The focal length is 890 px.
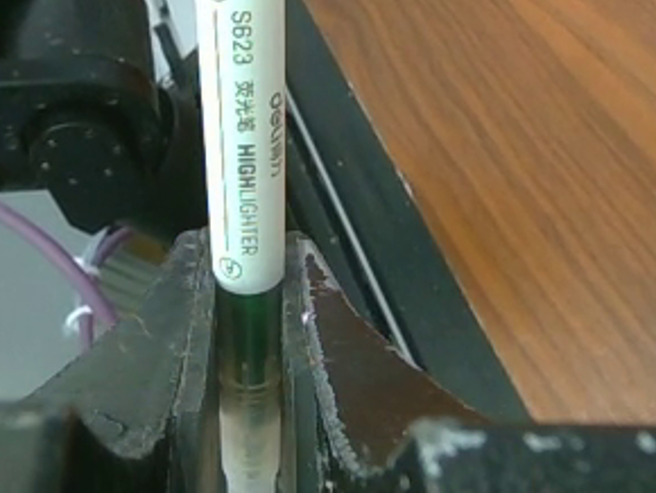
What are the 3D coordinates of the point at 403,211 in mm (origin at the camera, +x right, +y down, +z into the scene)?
(31, -15, 370)

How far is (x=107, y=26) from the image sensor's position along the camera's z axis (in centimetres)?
31.7

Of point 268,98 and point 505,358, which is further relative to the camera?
point 505,358

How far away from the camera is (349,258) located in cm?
37.9

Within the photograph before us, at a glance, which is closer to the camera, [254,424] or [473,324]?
[254,424]

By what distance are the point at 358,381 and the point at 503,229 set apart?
26.0 centimetres

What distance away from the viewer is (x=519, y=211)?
1.107ft

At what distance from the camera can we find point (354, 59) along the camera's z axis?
41.8 centimetres

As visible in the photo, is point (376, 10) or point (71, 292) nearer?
point (376, 10)

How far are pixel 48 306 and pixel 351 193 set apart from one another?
196 mm

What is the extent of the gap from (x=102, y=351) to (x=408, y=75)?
0.316 m

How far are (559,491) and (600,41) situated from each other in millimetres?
332

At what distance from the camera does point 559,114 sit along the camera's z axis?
0.341 meters

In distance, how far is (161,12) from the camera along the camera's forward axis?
527 millimetres

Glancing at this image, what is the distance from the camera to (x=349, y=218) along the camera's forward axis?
386 mm

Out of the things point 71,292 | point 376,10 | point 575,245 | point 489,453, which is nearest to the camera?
point 489,453

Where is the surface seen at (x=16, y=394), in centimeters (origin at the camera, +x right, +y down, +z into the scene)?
(-16.7, 7.9, 47.5)

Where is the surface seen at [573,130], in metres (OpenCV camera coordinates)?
(0.091, -0.044, 0.334)

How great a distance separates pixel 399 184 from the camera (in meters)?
0.377

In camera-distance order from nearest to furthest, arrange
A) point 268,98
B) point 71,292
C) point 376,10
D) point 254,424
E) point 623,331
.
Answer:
point 268,98
point 254,424
point 623,331
point 376,10
point 71,292

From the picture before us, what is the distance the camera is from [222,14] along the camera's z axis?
94 millimetres

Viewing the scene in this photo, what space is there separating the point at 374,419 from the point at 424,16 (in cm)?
34.4

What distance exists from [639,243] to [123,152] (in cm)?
18.2
